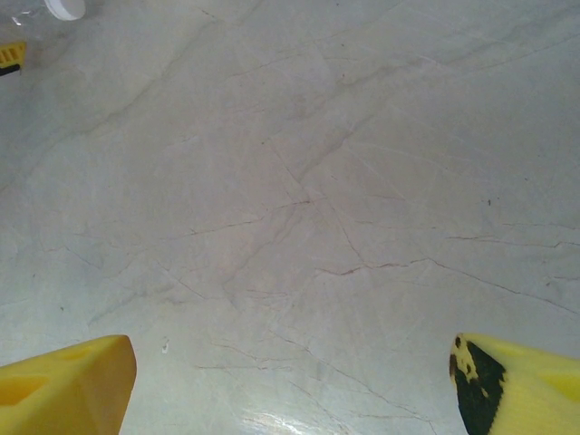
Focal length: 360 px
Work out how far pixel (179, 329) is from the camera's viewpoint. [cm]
27.2 centimetres, roughly.
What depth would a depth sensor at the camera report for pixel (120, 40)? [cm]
Close to 35.6 centimetres.
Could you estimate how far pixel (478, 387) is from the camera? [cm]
Roughly 8.1 centimetres from the viewpoint.
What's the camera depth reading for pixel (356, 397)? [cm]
That's 20.7 centimetres.
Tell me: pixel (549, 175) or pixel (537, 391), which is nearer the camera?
Pixel (537, 391), I think.
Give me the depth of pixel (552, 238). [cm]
It's roughly 17.5 centimetres from the lens.
